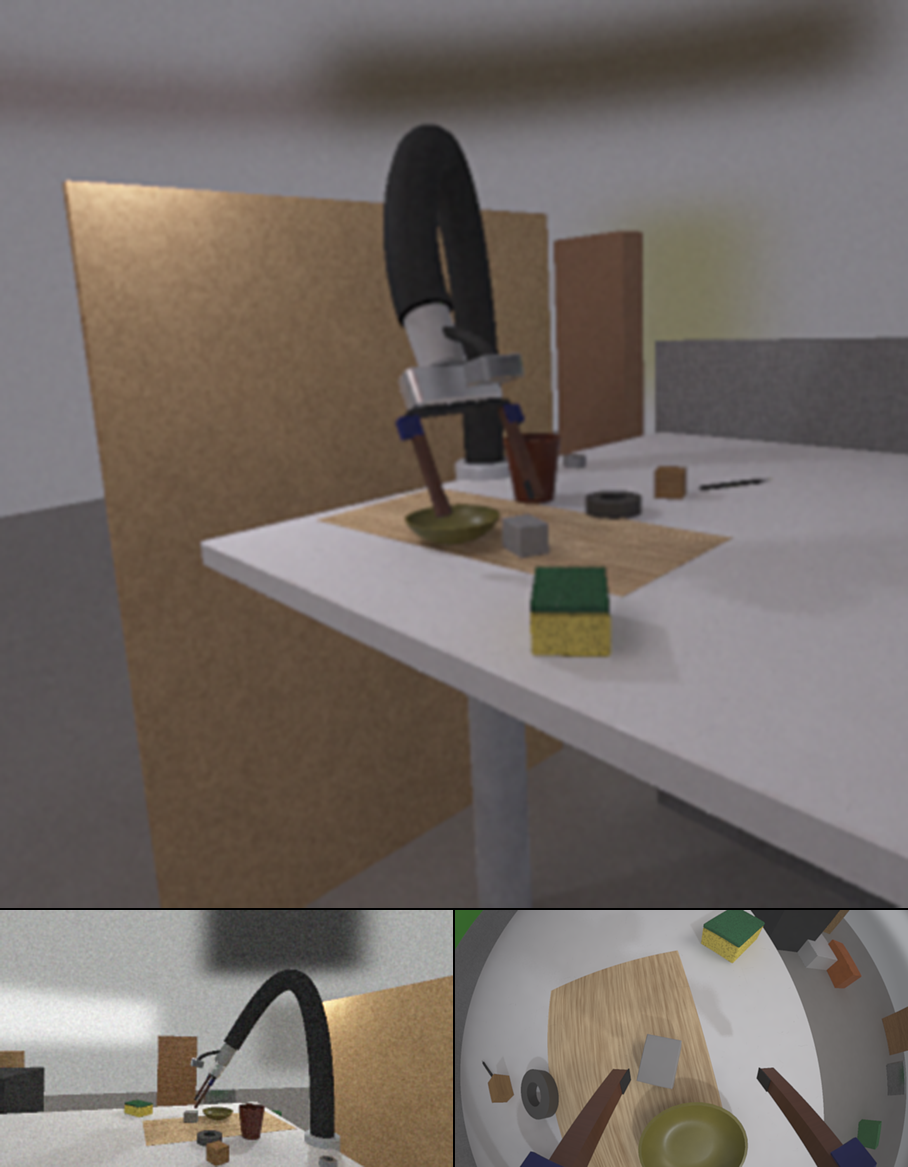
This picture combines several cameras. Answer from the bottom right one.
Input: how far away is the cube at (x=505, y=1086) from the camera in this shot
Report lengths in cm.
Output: approximately 14 cm
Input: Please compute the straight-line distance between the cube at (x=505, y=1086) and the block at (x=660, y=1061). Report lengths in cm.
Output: approximately 27 cm
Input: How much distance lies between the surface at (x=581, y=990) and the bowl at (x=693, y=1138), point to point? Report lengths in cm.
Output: approximately 23 cm
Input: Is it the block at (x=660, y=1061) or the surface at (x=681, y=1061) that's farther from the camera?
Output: the surface at (x=681, y=1061)
